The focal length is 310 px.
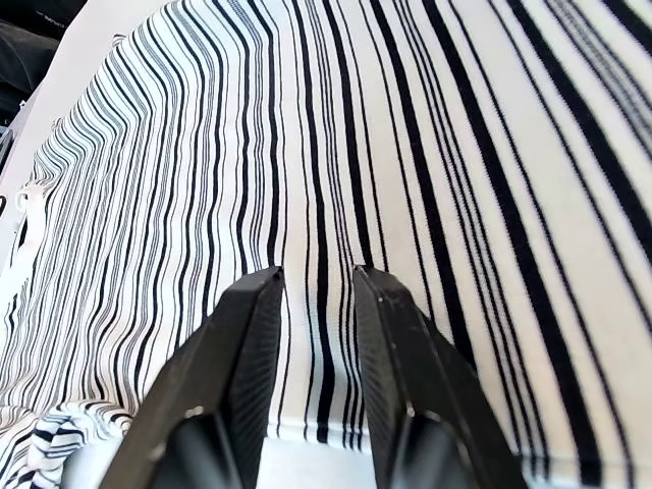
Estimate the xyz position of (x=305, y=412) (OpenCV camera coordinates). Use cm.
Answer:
(-0.8, 5.1, 10.4)

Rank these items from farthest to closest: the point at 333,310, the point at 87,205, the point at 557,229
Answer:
the point at 87,205, the point at 333,310, the point at 557,229

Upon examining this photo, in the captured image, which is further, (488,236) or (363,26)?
(363,26)

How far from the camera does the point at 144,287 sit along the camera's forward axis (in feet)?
0.599

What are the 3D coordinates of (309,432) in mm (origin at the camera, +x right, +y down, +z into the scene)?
(-6, 56, 102)

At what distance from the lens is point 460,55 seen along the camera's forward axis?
0.384ft

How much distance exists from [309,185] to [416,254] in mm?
63

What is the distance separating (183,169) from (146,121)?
9.1 cm

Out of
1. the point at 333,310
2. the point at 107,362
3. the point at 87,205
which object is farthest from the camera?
the point at 87,205

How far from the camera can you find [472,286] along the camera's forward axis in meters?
0.090

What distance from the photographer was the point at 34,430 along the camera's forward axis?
6.44 inches

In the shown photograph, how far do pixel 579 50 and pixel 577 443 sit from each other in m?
0.109

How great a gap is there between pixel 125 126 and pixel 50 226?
12.7 centimetres

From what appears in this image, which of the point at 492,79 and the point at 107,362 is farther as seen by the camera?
the point at 107,362

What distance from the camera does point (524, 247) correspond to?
85mm

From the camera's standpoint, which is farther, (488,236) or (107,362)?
(107,362)

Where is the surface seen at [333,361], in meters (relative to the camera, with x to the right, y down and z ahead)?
(0.002, 0.034, 0.107)

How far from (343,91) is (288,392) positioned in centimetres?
13.5

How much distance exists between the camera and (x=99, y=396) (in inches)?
6.65

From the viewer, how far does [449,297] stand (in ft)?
0.302

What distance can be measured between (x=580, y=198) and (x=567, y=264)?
0.060ft

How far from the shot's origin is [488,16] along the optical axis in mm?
114

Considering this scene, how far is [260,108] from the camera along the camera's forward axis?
18.0 centimetres
